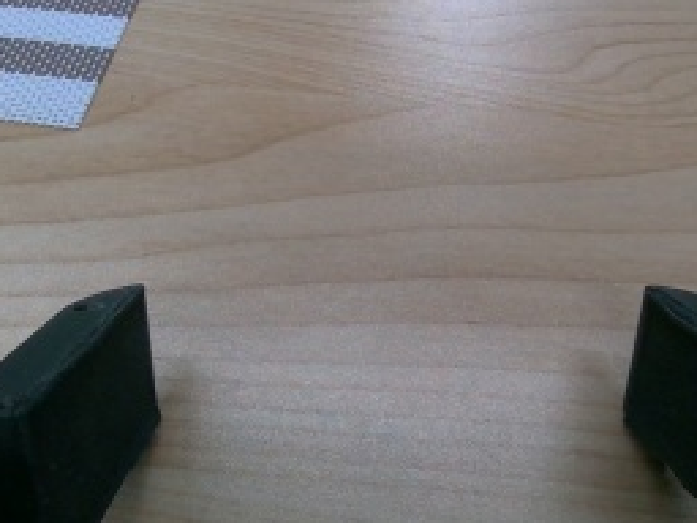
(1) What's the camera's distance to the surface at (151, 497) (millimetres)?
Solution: Depth: 93mm.
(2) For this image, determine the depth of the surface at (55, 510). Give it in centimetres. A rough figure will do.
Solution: I'd say 6cm.
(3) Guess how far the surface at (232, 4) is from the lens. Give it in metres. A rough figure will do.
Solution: Depth: 0.15m.
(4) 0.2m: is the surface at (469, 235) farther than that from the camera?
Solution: no
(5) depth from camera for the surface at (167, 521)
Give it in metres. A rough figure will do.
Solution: Maybe 0.09m.
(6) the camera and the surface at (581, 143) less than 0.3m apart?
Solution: yes
